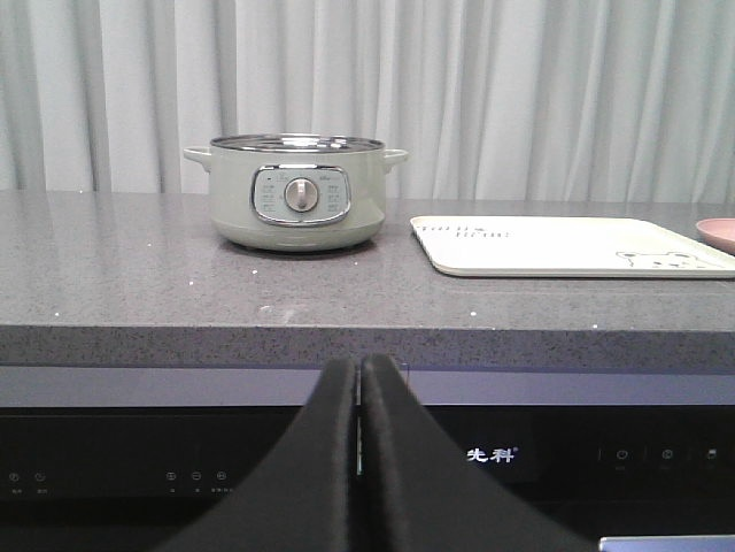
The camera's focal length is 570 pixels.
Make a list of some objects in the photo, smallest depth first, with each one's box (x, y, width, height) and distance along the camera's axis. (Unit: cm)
1. white slow cooker: [184, 133, 224, 118]; 67.1 cm
2. white cutting board: [411, 216, 324, 62]; 77.5 cm

